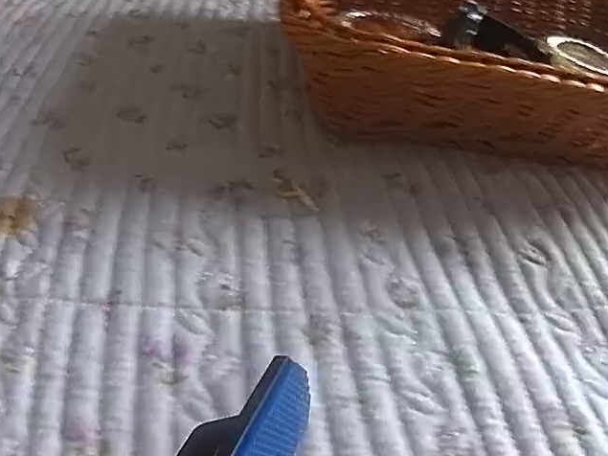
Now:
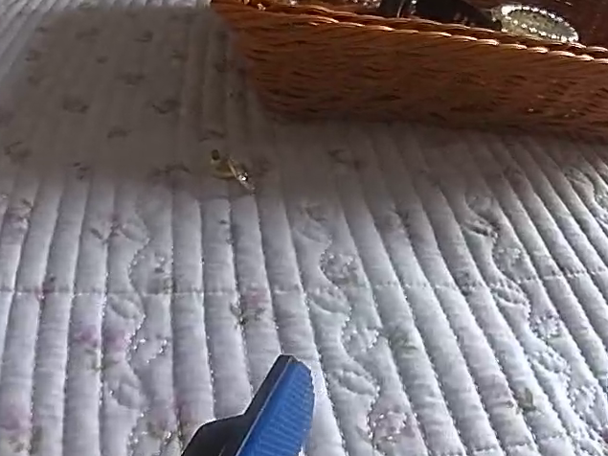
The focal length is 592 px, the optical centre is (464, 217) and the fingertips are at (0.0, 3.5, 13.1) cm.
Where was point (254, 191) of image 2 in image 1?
[317, 212]
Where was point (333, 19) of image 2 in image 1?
[403, 49]
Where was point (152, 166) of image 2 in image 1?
[214, 181]
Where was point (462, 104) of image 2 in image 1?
[512, 134]
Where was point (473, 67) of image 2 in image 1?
[529, 100]
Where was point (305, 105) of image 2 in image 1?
[361, 128]
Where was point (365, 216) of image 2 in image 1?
[424, 241]
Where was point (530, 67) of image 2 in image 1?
[585, 103]
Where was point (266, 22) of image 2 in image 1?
[337, 48]
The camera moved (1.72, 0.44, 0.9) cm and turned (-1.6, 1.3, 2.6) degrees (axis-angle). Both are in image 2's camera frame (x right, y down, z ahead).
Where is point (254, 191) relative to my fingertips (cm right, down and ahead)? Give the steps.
In image 1: (317, 212)
Lens distortion: too large to triangulate
Depth ≈ 21.4 cm
Right of the camera ≈ -8.0 cm
Down from the camera ≈ -1.0 cm
Offset = (right, down, depth) - fingertips = (-8.0, -1.0, 21.4) - (0.0, 3.5, 13.1) = (-8.0, -4.5, 8.3) cm
Would the fingertips close on that exact spot? no
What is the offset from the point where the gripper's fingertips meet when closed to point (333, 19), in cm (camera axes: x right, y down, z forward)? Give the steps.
In image 1: (403, 49)
Lens distortion: too large to triangulate
Depth ≈ 20.6 cm
Right of the camera ≈ -4.8 cm
Down from the camera ≈ -7.3 cm
Offset = (right, down, depth) - fingertips = (-4.8, -7.3, 20.6) - (0.0, 3.5, 13.1) = (-4.8, -10.8, 7.5) cm
Would the fingertips close on that exact spot? no
